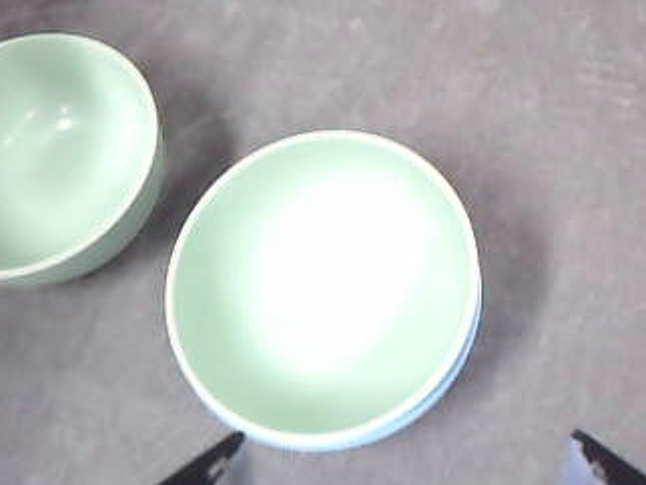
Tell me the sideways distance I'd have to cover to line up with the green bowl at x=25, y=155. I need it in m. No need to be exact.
left by 0.21 m
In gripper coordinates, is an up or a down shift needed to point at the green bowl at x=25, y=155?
down
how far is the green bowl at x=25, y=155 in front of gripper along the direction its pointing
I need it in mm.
366 mm
